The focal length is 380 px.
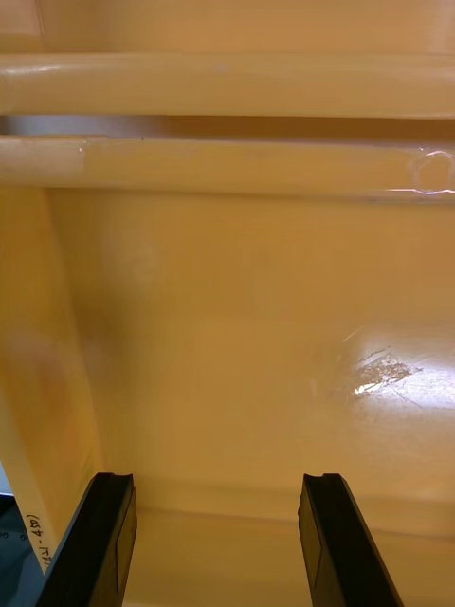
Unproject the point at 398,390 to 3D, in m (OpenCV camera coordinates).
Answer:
(0.109, 0.053, 0.226)

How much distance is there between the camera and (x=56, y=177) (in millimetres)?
115

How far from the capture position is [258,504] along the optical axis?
29.0 centimetres

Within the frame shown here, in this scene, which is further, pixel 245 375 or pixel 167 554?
pixel 167 554

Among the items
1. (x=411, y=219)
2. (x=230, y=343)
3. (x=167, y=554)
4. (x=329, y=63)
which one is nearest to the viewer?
(x=329, y=63)

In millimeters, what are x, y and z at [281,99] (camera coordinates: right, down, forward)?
(17, -55, 101)

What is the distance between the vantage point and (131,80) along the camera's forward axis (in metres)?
0.101

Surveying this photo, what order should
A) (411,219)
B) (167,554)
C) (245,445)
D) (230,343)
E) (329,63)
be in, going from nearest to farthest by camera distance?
(329,63) < (411,219) < (230,343) < (245,445) < (167,554)

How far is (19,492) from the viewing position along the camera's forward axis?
198 millimetres

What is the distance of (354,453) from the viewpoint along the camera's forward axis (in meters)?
0.255

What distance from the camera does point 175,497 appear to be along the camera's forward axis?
0.967 feet

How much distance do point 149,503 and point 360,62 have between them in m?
0.318

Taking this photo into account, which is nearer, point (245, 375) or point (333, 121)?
point (333, 121)

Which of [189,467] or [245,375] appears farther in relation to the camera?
[189,467]

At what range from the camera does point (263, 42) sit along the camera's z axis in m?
0.148

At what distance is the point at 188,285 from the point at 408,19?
14.7 cm

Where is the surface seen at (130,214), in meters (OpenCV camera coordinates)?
(-0.045, -0.045, 0.188)

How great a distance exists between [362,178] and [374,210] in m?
0.077

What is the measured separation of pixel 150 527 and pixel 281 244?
0.249 m

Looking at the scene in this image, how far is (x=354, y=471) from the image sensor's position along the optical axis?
10.36 inches

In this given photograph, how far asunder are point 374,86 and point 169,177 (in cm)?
6.1

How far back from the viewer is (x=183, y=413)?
25.1 centimetres

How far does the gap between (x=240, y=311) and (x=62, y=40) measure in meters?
0.148
